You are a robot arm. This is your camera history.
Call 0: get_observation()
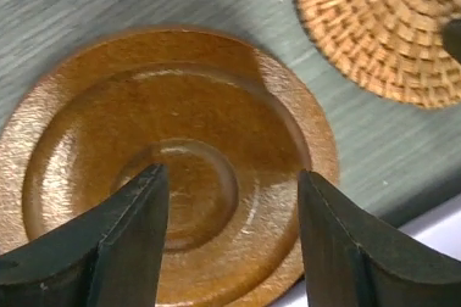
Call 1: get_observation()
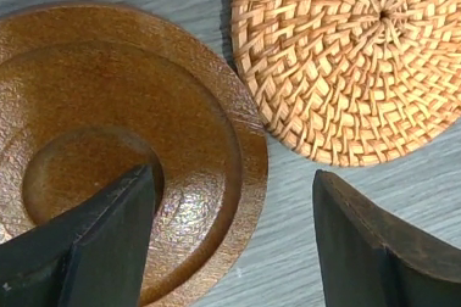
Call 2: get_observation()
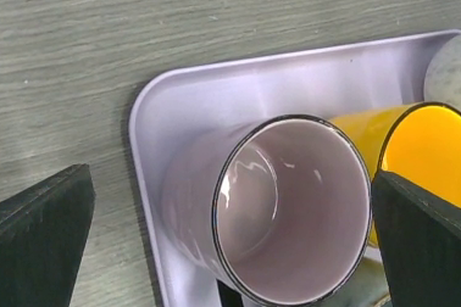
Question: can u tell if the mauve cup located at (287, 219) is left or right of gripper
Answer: Right

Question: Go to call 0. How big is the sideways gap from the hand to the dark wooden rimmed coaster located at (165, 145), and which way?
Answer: 2.0cm left

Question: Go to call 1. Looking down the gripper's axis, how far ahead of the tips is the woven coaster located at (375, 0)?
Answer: About 4.7cm

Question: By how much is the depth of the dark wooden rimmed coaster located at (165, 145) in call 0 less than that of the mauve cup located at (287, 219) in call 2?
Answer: 14.4cm

